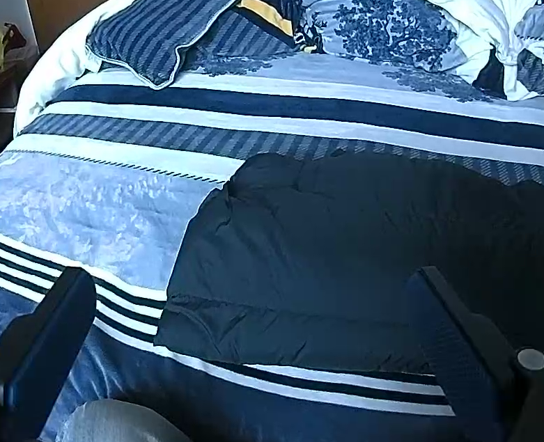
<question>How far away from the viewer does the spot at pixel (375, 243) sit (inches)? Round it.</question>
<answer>about 18 in</answer>
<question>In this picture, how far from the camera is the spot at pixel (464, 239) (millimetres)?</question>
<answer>about 454 mm</answer>
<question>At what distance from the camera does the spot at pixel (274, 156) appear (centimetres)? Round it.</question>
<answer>about 63 cm</answer>
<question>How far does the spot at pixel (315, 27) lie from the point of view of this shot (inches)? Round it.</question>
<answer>about 44 in</answer>
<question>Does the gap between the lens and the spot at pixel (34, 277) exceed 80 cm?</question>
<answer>no</answer>
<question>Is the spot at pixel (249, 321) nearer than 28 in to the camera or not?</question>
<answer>yes</answer>
